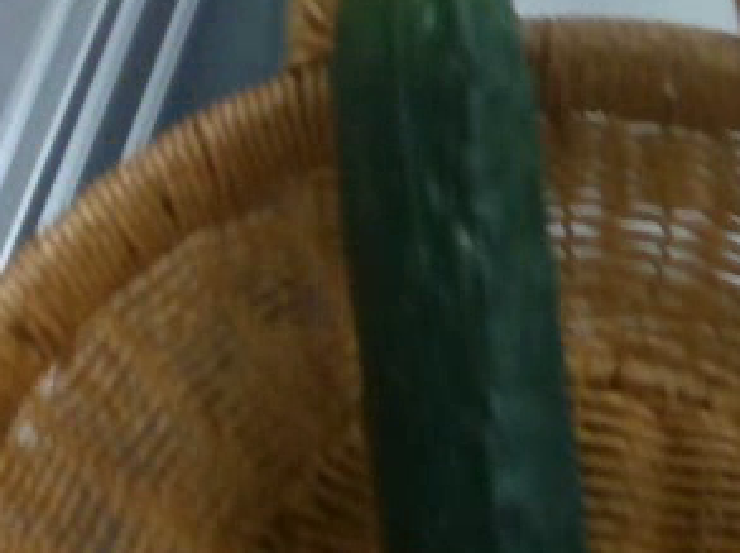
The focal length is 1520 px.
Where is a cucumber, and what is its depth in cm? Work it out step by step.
Pixel: (455, 279)
Edge pixels: (371, 467), (574, 443)
Size in the image = √((574 − 371)² + (467 − 443)²) = 204 px
Physical size ≈ 3.5 cm
Depth = focal length × physical size ÷ size in the image = 1520 × 3.5 ÷ 204 = 26.1 cm
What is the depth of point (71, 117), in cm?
51.7
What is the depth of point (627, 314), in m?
0.343
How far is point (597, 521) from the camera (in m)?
0.338
